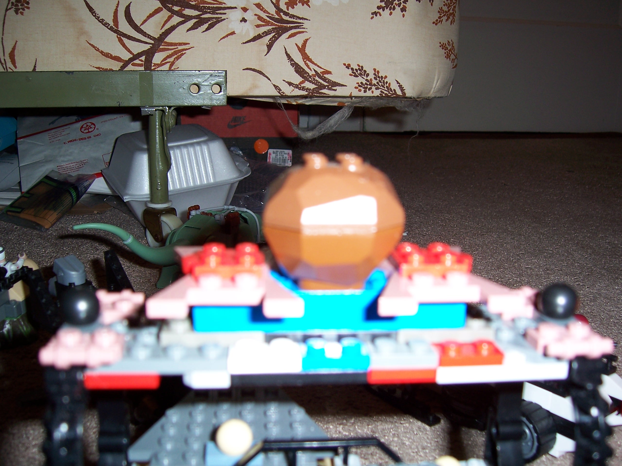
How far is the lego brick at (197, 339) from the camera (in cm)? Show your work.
Opposite edges: (159, 332), (263, 332)
Actual size ≈ 2.5 cm
Size in pixels = 263 - 159 = 104 px
Focal length ≈ 650 px
Distance from the camera = focal length * actual size / size in pixels = 650 * 2.5 / 104 = 15.6 cm
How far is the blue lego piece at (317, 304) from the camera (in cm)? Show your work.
Opposite edges: (191, 309), (466, 305)
Actual size ≈ 6.8 cm
Size in pixels = sqrt((466 - 191)^2 + (309 - 305)^2) = 275 px
Distance from the camera = focal length * actual size / size in pixels = 650 * 6.8 / 275 = 16.1 cm
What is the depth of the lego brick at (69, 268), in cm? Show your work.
Opposite edges: (52, 270), (85, 270)
Actual size ≈ 1.8 cm
Size in pixels = 85 - 52 = 33 px
Distance from the camera = focal length * actual size / size in pixels = 650 * 1.8 / 33 = 35.5 cm
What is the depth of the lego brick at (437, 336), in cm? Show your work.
Opposite edges: (396, 336), (492, 328)
Actual size ≈ 2.4 cm
Size in pixels = sqrt((492 - 396)^2 + (336 - 328)^2) = 96 px
Distance from the camera = focal length * actual size / size in pixels = 650 * 2.4 / 96 = 16.2 cm
